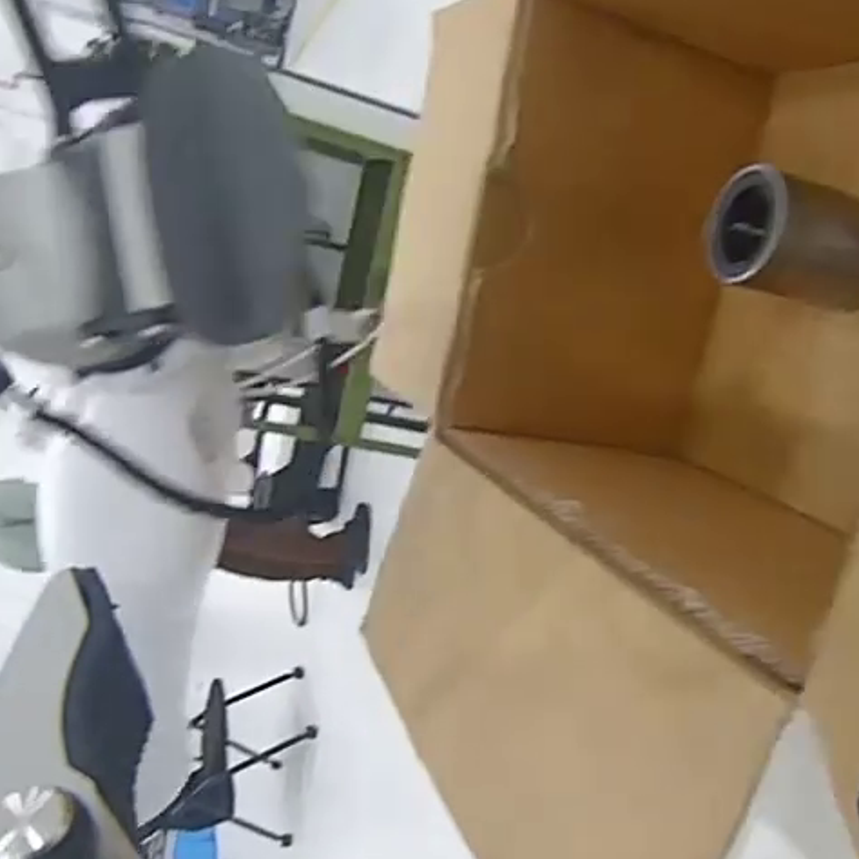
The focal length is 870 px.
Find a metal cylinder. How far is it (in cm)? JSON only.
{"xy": [796, 238], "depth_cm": 36.3}
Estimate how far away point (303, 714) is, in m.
3.833
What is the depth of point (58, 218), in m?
0.202
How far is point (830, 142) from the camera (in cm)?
43.3
